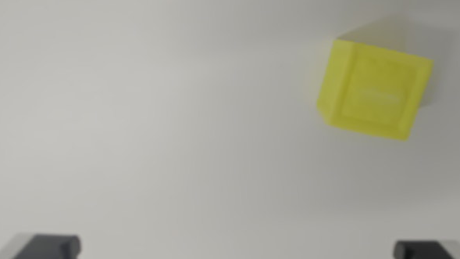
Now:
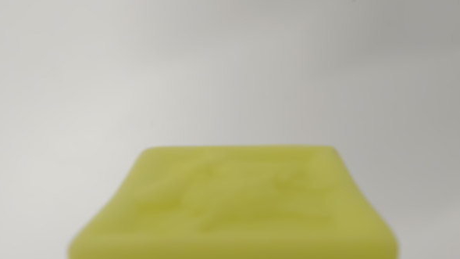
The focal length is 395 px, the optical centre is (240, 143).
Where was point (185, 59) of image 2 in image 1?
[327, 16]
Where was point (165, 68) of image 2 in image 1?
[307, 20]
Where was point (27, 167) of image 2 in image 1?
[167, 79]
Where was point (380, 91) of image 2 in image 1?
out of view
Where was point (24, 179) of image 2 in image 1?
[161, 89]
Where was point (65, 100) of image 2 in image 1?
[217, 29]
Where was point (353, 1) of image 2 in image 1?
out of view
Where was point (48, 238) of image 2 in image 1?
[164, 144]
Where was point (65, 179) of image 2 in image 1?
[195, 96]
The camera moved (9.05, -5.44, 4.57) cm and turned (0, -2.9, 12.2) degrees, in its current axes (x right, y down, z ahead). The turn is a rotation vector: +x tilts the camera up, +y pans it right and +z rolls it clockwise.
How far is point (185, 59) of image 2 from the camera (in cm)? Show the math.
In image 1: (327, 16)
Lens distortion: small
Corrected for the turn = (327, 16) rotated by (0, 2.9, -12.2) degrees = (319, -3)
Shift in x = 319 - 185 = 134 px
Pixels from centre = 319 - 240 = 79 px
Depth = (focal length · move right - pixels from centre · move ahead) / shift = (395 · 9.05 - 79 · 4.57) / 134 = (3574.75 - 361.03) / 134 = 3213.72 / 134 = 24.0 cm
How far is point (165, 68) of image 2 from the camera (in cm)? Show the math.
In image 1: (307, 20)
Lens distortion: small
Corrected for the turn = (307, 20) rotated by (0, 2.9, -12.2) degrees = (300, 5)
Shift in x = 300 - 165 = 135 px
Pixels from centre = 300 - 240 = 60 px
Depth = (focal length · move right - pixels from centre · move ahead) / shift = (395 · 9.05 - 60 · 4.57) / 135 = (3574.75 - 274.2) / 135 = 3300.55 / 135 = 24.4 cm
